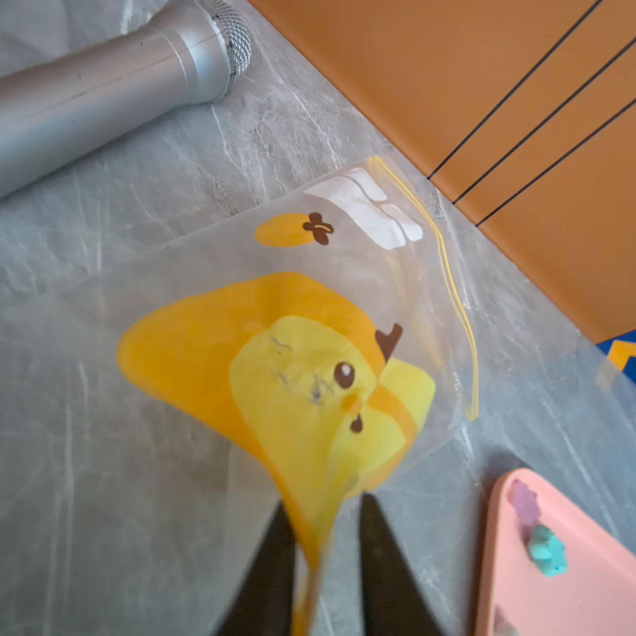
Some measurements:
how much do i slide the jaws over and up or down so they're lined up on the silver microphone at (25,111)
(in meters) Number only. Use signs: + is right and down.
[-0.116, -0.091]
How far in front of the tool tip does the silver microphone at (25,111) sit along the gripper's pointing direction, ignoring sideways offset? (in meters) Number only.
0.091
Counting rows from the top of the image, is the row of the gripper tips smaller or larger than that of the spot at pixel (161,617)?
smaller
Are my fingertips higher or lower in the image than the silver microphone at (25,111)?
lower
